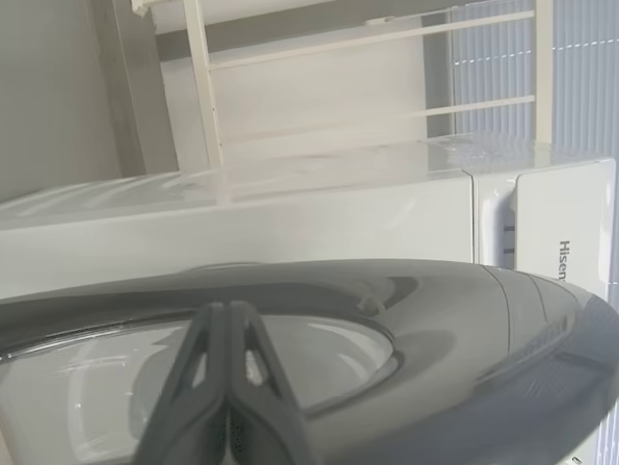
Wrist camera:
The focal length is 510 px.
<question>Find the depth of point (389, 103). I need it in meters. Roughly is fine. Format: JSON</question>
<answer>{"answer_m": 1.2}</answer>
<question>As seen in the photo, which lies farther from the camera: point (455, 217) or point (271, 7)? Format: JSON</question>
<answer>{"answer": "point (271, 7)"}</answer>
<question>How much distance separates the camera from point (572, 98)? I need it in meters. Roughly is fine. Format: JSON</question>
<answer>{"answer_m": 1.3}</answer>
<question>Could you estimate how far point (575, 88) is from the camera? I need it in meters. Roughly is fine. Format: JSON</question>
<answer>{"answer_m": 1.3}</answer>
